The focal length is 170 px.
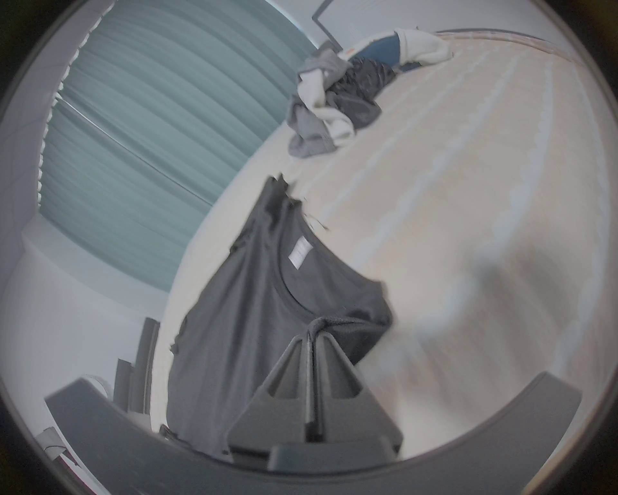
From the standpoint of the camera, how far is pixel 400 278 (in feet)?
0.35

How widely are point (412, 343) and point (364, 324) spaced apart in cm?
3.3

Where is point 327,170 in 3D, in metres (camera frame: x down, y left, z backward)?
(-0.116, -0.029, -0.239)

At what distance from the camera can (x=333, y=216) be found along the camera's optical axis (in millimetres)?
184

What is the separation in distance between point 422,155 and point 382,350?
17.8cm

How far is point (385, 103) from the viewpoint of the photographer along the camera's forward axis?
0.749ft

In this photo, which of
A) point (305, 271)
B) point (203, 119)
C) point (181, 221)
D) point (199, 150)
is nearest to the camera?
point (305, 271)

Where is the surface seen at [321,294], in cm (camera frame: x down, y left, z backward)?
(4.0, -1.1, -14.0)

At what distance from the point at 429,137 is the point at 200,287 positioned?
0.57m

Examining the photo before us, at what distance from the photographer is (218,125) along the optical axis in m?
1.08

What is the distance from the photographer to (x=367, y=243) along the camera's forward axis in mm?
139

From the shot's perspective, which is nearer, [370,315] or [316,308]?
[370,315]

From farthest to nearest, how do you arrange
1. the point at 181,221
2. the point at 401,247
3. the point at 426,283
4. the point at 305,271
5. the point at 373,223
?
the point at 181,221
the point at 305,271
the point at 373,223
the point at 401,247
the point at 426,283

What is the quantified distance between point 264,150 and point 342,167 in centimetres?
77.3

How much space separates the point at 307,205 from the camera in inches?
8.97

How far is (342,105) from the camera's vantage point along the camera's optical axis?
8.85 inches

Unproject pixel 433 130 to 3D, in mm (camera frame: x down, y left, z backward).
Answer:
(-133, -142, -136)

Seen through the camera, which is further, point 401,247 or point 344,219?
point 344,219

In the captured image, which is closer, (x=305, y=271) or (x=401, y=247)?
(x=401, y=247)

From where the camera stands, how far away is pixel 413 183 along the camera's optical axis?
5.19 inches

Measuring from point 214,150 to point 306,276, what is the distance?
1579mm

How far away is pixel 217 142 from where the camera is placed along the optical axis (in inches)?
46.01

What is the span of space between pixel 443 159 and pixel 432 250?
94 millimetres
